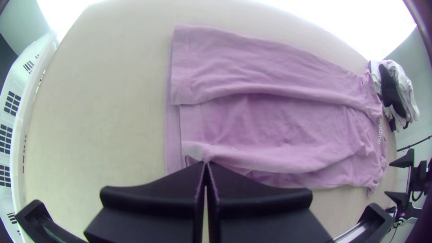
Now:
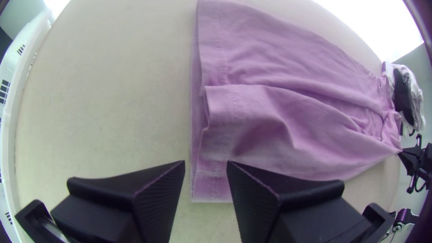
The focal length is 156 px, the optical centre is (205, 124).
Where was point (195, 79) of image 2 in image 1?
[168, 92]
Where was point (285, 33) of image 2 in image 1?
[249, 47]
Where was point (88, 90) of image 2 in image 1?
[90, 101]
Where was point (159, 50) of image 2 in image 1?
[143, 71]
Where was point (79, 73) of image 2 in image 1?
[83, 88]
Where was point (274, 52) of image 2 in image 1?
[236, 65]
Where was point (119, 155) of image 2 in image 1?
[112, 148]
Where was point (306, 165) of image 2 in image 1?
[265, 157]
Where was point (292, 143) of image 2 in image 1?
[247, 137]
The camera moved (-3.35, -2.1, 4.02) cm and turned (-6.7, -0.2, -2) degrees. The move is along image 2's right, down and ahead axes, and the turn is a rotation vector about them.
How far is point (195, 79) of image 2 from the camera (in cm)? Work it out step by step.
Match in image 1: (168, 92)
Lens distortion: small
With the camera's turn undone = (168, 92) rotated by (6.7, 0.2, 2) degrees = (169, 71)
Shift in x = 169 - 195 = -26 px
Pixels from centre = 169 - 205 = -36 px
Depth = (focal length * move right - pixels from centre * move ahead) / shift = (156 * (-3.35) - (-36) * 4.02) / (-26) = (-522.6 - (-144.72)) / (-26) = -377.88 / (-26) = 14.5 cm
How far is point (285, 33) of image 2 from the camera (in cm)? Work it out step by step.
Match in image 1: (249, 47)
Lens distortion: too large to triangulate
Depth ≈ 16.6 cm
